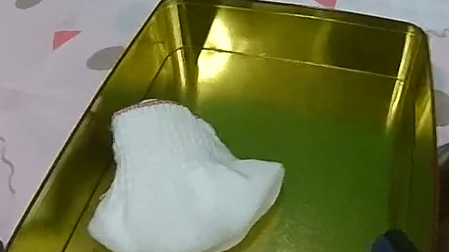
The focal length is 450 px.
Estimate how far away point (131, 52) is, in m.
0.27
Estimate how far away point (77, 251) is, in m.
0.23
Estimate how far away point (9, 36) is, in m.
0.38
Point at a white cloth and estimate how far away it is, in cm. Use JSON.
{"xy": [180, 198], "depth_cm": 21.0}
